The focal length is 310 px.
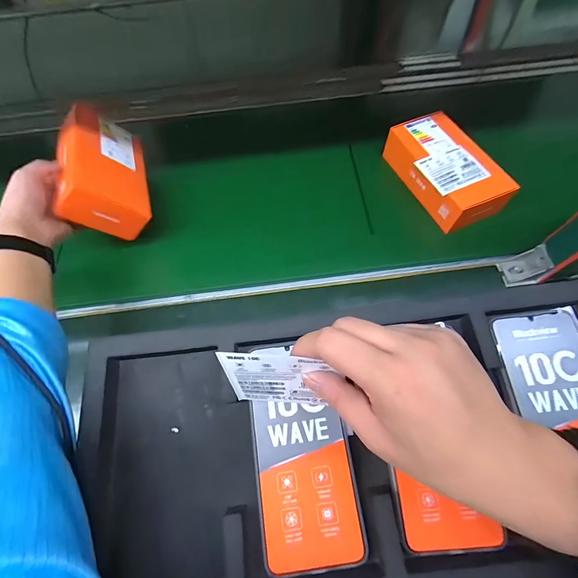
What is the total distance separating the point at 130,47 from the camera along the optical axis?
1.023 metres

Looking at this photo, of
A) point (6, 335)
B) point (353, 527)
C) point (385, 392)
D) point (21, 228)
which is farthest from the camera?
point (21, 228)

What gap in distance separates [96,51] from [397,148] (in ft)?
3.565

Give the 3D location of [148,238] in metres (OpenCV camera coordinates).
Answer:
(-0.248, -0.089, 0.545)

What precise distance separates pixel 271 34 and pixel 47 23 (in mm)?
699

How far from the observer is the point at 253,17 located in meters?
1.065

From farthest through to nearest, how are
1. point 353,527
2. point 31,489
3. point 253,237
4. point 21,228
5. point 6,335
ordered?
point 253,237 > point 21,228 > point 6,335 > point 353,527 > point 31,489

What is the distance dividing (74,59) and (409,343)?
4.551ft

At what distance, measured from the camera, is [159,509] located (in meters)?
0.255

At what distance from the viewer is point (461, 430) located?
14.4cm

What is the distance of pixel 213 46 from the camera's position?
3.650 ft

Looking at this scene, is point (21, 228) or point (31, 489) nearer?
point (31, 489)

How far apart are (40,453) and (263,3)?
136.1 cm

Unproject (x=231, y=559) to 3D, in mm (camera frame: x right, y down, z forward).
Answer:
(-42, 197, 225)

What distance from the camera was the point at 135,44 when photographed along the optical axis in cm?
102.4

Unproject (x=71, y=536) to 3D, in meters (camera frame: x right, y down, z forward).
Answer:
(-0.134, 0.153, 0.191)

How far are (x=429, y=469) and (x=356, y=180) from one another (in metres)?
0.474

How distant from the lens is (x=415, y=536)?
0.234 m

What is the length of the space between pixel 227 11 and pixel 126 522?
4.532 feet

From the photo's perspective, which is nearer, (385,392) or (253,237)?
(385,392)

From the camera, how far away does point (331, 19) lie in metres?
1.056

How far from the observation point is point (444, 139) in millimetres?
485

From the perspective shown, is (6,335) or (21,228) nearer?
(6,335)
